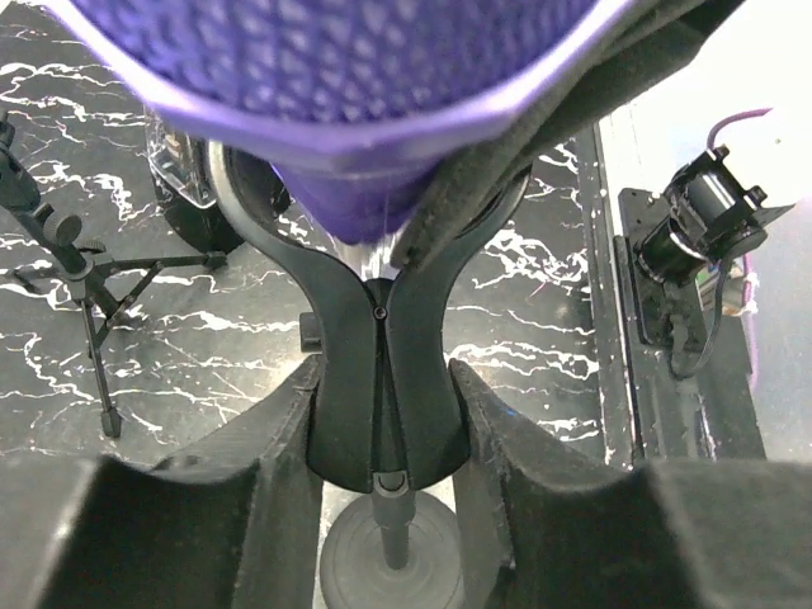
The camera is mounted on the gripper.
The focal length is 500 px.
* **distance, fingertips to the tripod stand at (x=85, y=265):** 30 cm
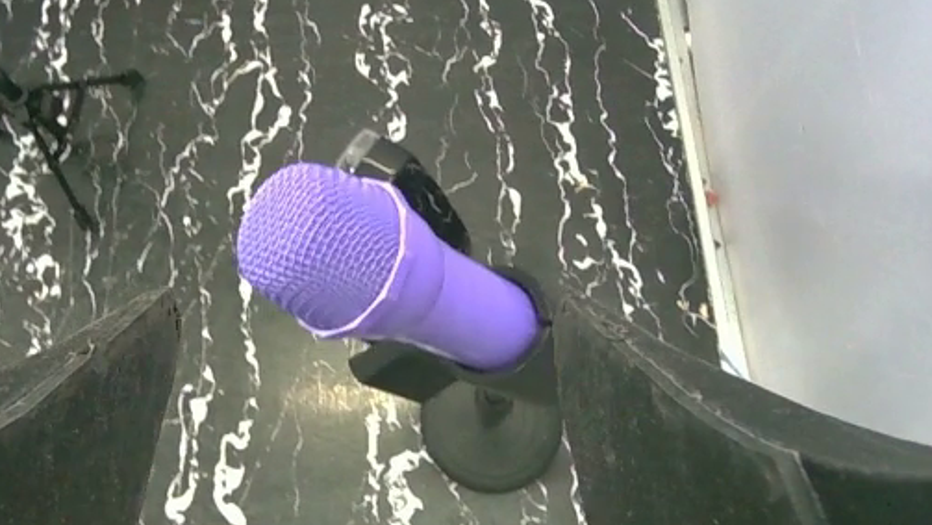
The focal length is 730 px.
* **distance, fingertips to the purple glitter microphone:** 5 cm
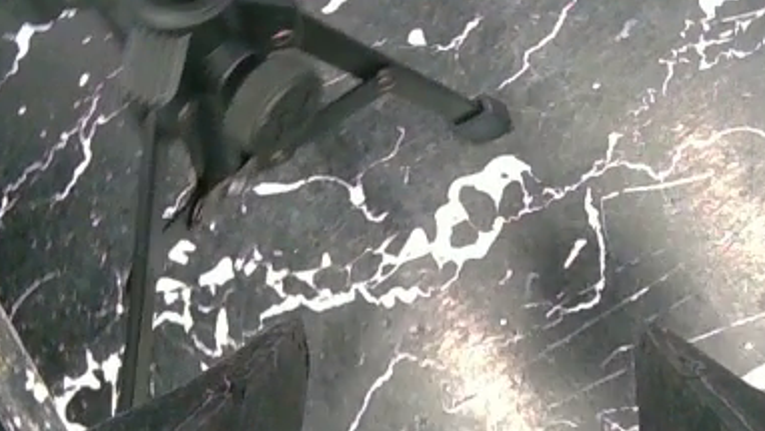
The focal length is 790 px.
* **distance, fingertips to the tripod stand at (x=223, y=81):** 8 cm
